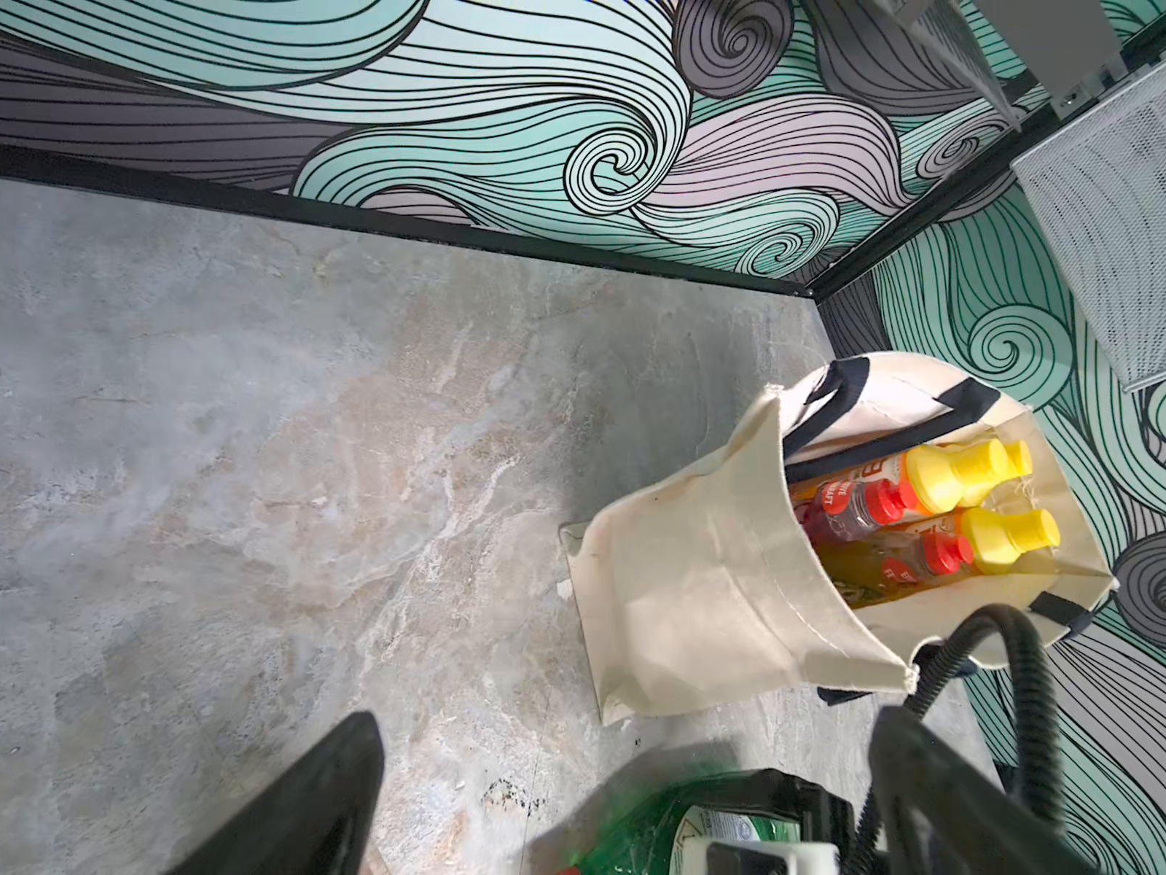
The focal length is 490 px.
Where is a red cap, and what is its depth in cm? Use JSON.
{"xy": [947, 548], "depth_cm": 37.3}
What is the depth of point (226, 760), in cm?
26.8
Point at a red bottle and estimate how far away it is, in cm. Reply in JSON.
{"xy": [850, 508], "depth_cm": 36.5}
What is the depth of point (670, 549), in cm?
31.0
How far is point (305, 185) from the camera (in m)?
0.403
